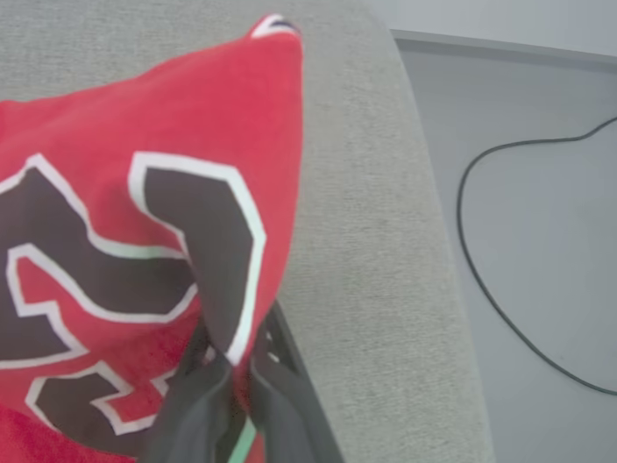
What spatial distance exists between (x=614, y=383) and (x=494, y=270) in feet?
0.789

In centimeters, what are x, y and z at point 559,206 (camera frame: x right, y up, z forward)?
(40.8, 4.1, 78.7)

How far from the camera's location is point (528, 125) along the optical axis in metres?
0.822

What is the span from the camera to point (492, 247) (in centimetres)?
72.1

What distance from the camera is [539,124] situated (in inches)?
32.60

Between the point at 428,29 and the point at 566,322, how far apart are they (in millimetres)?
488

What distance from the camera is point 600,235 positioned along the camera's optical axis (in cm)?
79.2

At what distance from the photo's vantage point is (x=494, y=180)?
2.507ft

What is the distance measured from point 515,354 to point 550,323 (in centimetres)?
8.0

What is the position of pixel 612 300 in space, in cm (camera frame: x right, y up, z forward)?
(47.2, -10.9, 75.8)

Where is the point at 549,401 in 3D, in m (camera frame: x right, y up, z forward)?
(0.338, -0.242, 0.673)

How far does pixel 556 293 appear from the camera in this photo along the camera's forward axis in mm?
729

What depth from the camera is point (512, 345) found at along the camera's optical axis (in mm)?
683

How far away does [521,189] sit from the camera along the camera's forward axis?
0.775 m

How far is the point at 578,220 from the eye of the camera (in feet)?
2.587
